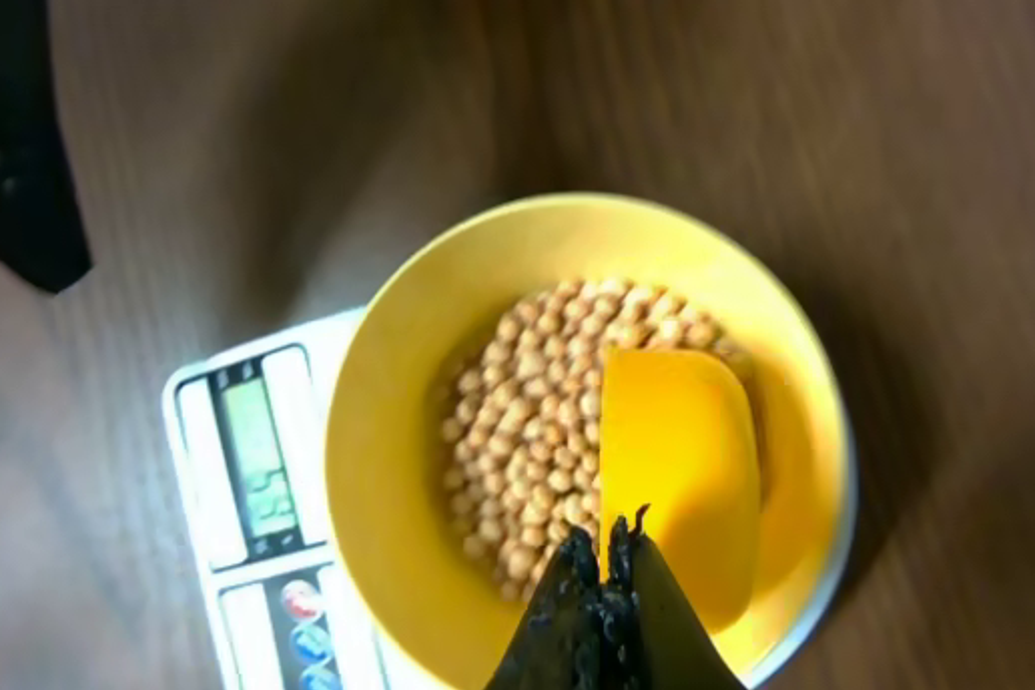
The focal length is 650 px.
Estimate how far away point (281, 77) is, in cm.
25.1
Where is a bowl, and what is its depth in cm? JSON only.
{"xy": [402, 341], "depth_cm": 17.0}
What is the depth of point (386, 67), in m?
0.248
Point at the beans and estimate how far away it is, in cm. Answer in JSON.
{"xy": [534, 404], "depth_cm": 18.4}
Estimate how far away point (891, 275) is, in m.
0.225
